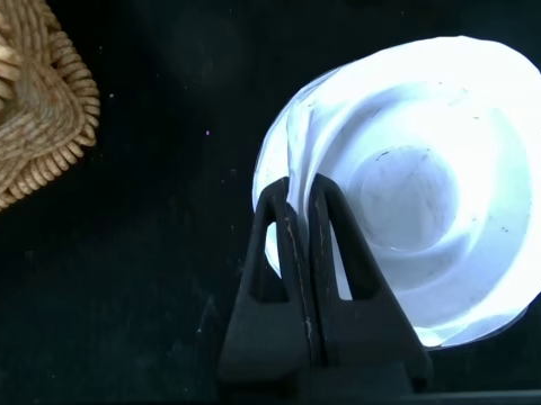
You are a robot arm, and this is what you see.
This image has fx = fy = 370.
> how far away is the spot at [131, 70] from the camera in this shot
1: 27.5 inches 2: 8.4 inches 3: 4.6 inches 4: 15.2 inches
3
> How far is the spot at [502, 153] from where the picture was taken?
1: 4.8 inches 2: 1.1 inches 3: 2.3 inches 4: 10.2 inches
1
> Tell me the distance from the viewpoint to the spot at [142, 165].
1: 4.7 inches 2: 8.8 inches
1
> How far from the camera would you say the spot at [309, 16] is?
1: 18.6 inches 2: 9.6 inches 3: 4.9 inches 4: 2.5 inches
3
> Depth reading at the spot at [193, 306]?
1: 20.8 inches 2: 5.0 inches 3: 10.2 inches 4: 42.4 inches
2
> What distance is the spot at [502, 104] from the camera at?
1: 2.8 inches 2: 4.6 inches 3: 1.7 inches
2
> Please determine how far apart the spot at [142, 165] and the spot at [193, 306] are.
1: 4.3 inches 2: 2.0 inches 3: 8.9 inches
2
